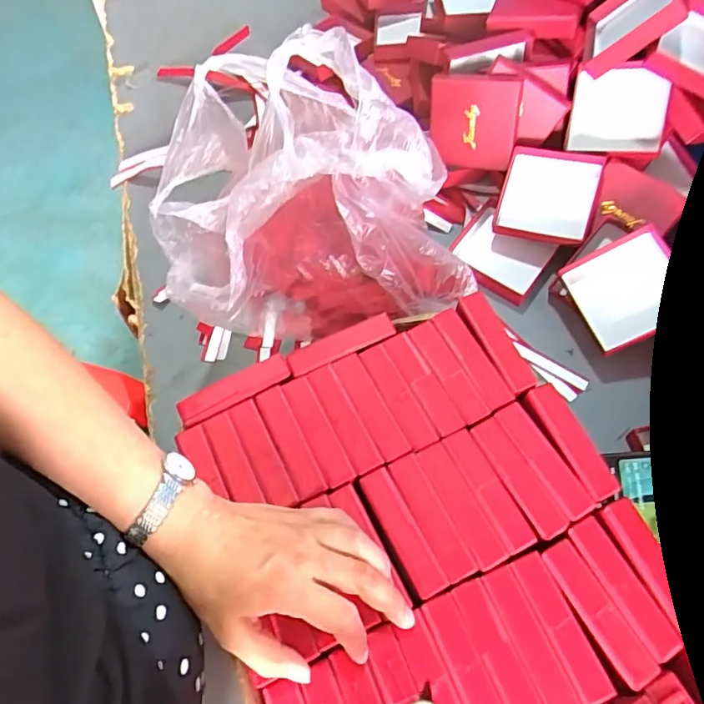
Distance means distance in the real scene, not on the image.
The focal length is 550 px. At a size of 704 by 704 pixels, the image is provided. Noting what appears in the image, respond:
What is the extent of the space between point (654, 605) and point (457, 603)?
4.87 inches

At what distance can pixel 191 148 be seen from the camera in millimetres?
372

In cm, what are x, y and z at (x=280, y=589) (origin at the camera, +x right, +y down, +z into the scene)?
(-4.1, 13.8, 31.9)

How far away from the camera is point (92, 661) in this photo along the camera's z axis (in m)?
0.254

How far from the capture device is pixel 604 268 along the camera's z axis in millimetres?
529

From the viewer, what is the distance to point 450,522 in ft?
1.251

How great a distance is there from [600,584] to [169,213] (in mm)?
387

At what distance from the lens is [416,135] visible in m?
0.405

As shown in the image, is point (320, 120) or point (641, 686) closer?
point (641, 686)

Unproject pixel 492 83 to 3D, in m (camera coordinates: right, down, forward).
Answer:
(0.141, -0.270, 0.553)

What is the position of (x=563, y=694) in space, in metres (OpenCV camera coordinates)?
(0.129, 0.208, 0.334)

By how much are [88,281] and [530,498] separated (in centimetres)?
150.8

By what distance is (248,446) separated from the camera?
16.36 inches

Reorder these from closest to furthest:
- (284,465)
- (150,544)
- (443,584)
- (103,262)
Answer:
(150,544)
(443,584)
(284,465)
(103,262)

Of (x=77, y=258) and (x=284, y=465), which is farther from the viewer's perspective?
(x=77, y=258)

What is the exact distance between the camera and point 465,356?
432 millimetres

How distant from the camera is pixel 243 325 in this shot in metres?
0.513

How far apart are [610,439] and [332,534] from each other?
295mm

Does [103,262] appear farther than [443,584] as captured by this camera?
Yes

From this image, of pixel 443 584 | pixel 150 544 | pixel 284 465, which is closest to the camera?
pixel 150 544

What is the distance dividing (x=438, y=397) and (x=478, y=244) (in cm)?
24.9

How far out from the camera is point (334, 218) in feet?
1.543

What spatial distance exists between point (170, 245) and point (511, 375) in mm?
280
